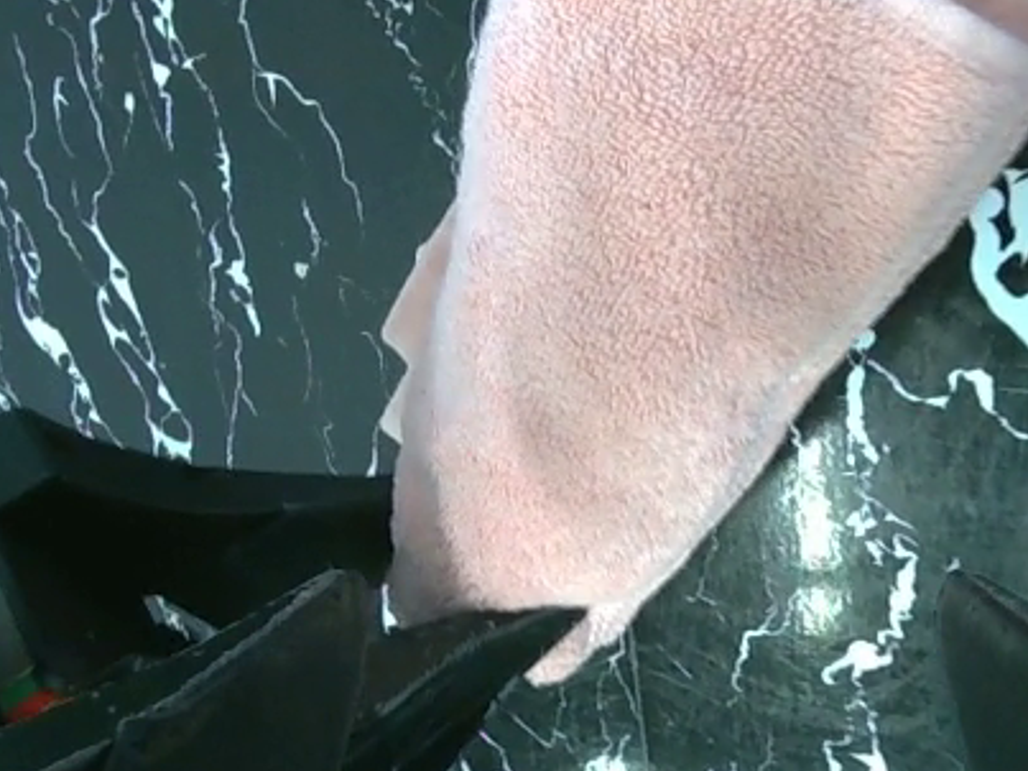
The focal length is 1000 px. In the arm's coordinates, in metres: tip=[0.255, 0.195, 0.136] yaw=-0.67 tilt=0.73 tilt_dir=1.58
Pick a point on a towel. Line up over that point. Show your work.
Towel: pixel (761, 67)
Spot straight below the gripper: (894, 403)
Gap right in the image ≈ 0.002 m
Gap up in the image ≈ 0.075 m
Image right, in the arm's axes = (cos(yaw), sin(yaw)) = (cos(-0.67), sin(-0.67)) = (0.784, -0.621)
Image up, in the arm's axes = (-sin(yaw), cos(yaw)) = (0.621, 0.784)
Move = gap right × image right + gap up × image up = 0.002 × (0.784, -0.621) + 0.075 × (0.621, 0.784) = (0.048, 0.058) m
New position = tip + move = (0.255, 0.195) + (0.048, 0.058) = (0.303, 0.253) m
Distance to move = √(0.048² + 0.058²) = 0.075 m
Lined up to begin with (within 0.02 m)? 0.075 ≥ 0.02, so no
